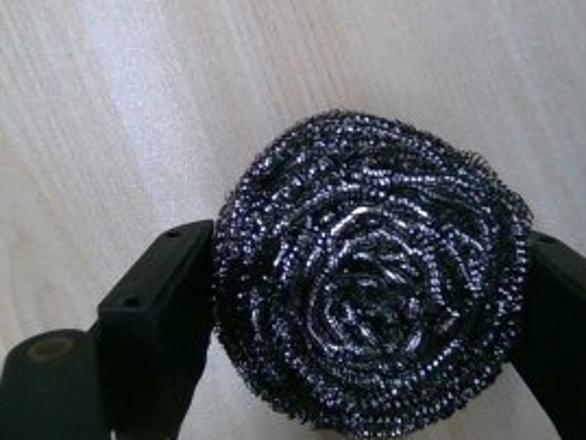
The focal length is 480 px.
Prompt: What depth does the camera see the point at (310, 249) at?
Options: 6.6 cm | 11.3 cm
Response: 6.6 cm

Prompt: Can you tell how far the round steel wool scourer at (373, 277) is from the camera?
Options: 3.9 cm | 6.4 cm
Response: 6.4 cm

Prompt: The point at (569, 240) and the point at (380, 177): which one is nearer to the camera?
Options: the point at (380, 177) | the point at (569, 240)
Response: the point at (380, 177)

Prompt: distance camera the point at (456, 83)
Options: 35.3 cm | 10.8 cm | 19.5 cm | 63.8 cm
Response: 10.8 cm

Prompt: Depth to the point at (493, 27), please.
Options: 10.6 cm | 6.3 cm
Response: 10.6 cm

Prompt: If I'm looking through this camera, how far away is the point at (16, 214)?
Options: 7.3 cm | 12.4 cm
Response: 12.4 cm

